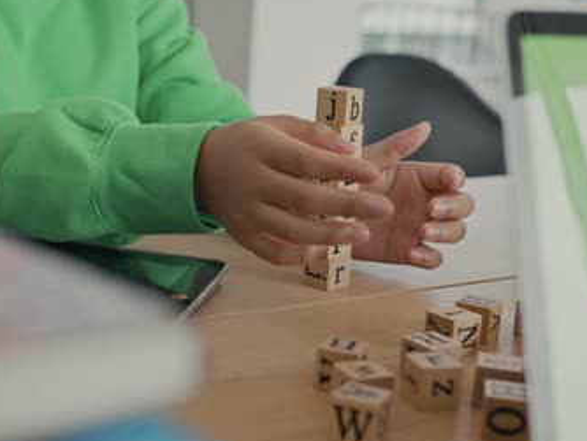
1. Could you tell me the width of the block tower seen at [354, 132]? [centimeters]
Somewhere near 2.7 centimeters.
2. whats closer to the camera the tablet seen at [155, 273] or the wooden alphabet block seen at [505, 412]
The wooden alphabet block, it seems.
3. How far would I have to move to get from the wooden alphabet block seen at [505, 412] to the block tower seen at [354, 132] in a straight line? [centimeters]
Just about 31.6 centimeters.
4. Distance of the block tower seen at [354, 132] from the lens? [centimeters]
Looks like 113.6 centimeters.
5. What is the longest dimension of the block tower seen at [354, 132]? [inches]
About 5.9 inches, I think.
